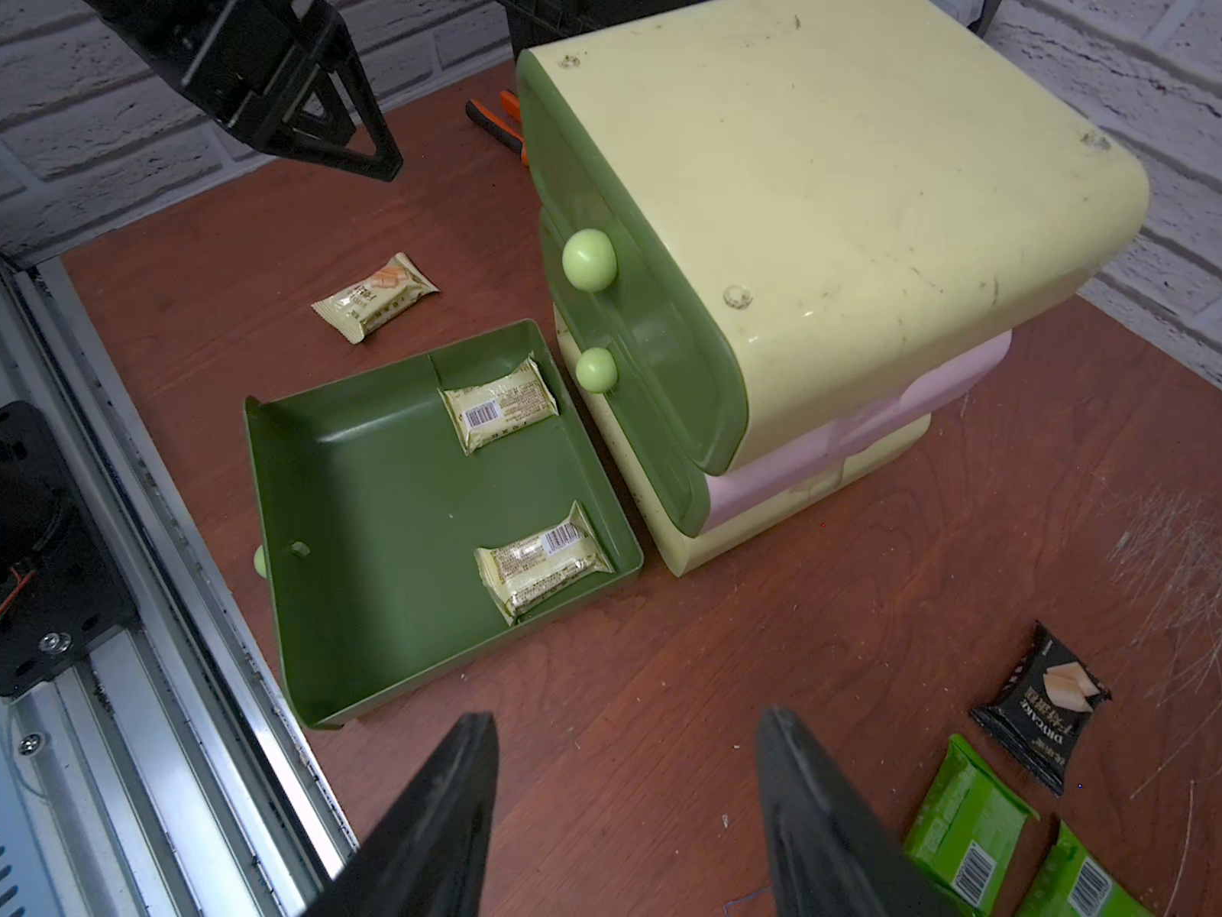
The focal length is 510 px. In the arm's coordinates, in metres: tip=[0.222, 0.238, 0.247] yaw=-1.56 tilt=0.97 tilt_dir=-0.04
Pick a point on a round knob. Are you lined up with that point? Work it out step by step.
Round knob: pixel (590, 265)
Spot straight below the gripper: (607, 751)
Offset right in the picture ≈ -0.016 m
Offset up in the picture ≈ 0.162 m
Picture right, in the arm's axes = (cos(yaw), sin(yaw)) = (cos(-1.56), sin(-1.56)) = (0.011, -1.000)
Picture up, in the arm's axes = (-sin(yaw), cos(yaw)) = (1.000, 0.011)
Move = offset right × picture right + offset up × picture up = -0.016 × (0.011, -1.000) + 0.162 × (1.000, 0.011) = (0.162, 0.018) m
New position = tip + move = (0.222, 0.238) + (0.162, 0.018) = (0.384, 0.256) m
Distance to move = √(0.162² + 0.018²) = 0.163 m
Lined up (within 0.02 m)? 0.163 ≥ 0.02, so no
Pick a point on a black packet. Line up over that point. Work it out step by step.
Black packet: pixel (1039, 730)
Spot straight below the gripper: (607, 751)
Offset right in the picture ≈ 0.261 m
Offset up in the picture ≈ 0.011 m
Picture right, in the arm's axes = (cos(yaw), sin(yaw)) = (cos(-1.56), sin(-1.56)) = (0.011, -1.000)
Picture up, in the arm's axes = (-sin(yaw), cos(yaw)) = (1.000, 0.011)
Move = offset right × picture right + offset up × picture up = 0.261 × (0.011, -1.000) + 0.011 × (1.000, 0.011) = (0.014, -0.261) m
New position = tip + move = (0.222, 0.238) + (0.014, -0.261) = (0.236, -0.023) m
Distance to move = √(0.014² + (-0.261)²) = 0.261 m
Lined up to begin with (within 0.02 m)? 0.261 ≥ 0.02, so no
